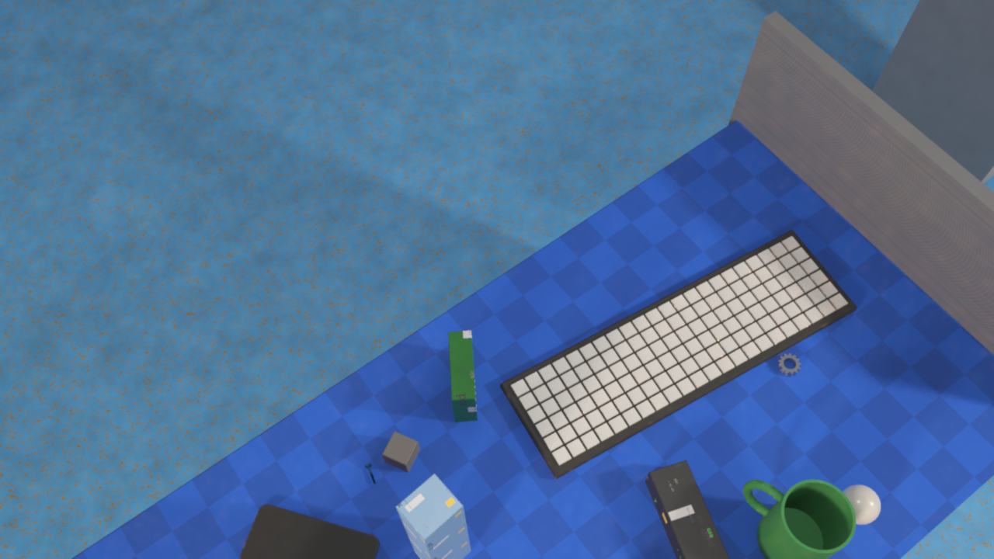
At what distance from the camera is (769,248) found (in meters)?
1.189

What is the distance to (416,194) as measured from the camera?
2007mm

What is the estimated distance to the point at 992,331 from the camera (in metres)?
1.110

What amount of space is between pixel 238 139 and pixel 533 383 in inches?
48.86

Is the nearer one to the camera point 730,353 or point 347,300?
point 730,353

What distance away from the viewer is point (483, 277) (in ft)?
6.262

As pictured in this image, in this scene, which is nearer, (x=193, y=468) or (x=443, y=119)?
(x=193, y=468)

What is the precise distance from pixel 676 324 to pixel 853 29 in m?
1.407

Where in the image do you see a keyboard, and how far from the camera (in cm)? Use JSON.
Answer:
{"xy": [674, 352], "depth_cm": 111.9}

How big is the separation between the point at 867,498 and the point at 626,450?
26.4cm

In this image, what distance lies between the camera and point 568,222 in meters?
1.969

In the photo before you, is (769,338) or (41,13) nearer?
(769,338)

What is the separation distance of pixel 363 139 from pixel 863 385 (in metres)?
1.290

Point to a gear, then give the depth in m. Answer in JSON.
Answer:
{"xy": [790, 359], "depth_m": 1.125}

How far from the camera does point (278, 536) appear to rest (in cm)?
103.0

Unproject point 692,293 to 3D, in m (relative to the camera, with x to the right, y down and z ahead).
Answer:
(0.243, 0.018, 1.156)

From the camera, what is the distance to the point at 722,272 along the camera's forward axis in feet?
3.851

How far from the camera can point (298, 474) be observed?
107.1 centimetres

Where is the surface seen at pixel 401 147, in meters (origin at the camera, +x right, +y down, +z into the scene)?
(-0.213, -0.292, 2.066)
